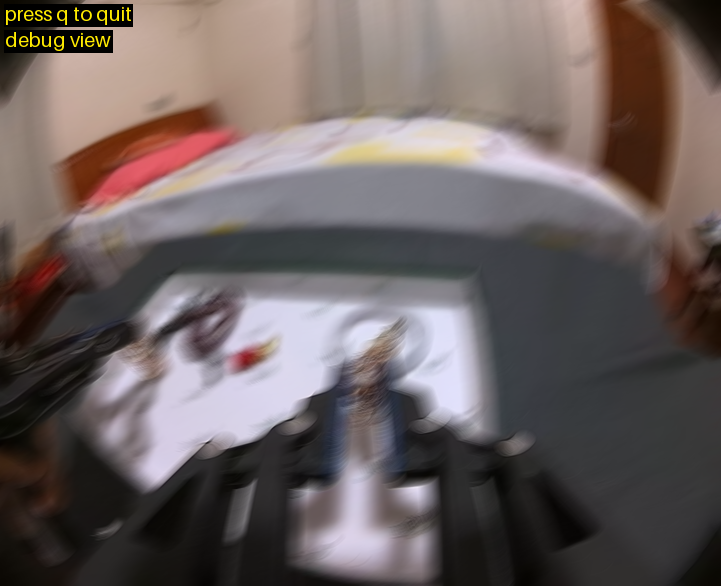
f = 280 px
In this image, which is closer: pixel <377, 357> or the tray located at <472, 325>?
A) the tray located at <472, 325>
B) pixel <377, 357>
B

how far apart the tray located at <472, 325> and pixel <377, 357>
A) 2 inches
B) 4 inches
B

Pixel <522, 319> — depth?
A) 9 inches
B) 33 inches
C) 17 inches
A

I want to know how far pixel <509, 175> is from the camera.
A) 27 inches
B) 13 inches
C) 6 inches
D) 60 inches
B

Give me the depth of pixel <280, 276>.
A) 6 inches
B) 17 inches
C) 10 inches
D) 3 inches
C

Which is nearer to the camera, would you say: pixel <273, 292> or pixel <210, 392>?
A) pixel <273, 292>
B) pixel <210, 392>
B

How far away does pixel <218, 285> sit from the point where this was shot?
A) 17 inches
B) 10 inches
B

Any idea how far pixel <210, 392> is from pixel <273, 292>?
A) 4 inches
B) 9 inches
A

